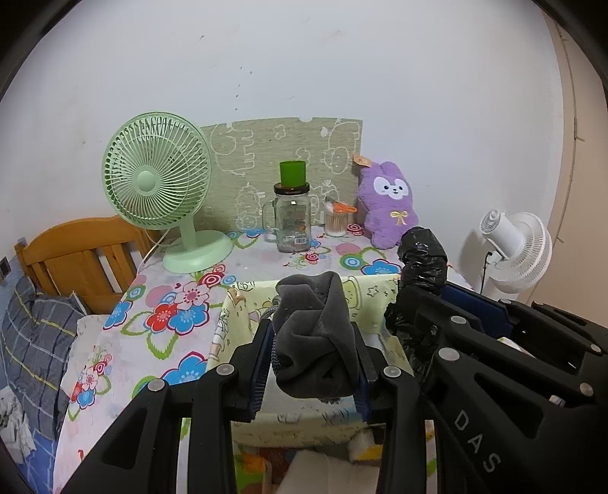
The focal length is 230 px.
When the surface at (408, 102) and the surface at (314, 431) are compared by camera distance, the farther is the surface at (408, 102).
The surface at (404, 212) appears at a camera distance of 19 inches.
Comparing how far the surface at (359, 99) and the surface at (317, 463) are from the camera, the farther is the surface at (359, 99).
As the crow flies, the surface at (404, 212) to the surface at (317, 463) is 20 inches.
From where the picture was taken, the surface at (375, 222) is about 20 inches away.
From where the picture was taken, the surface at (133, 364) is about 10 inches away.
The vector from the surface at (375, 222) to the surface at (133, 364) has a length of 21 inches.
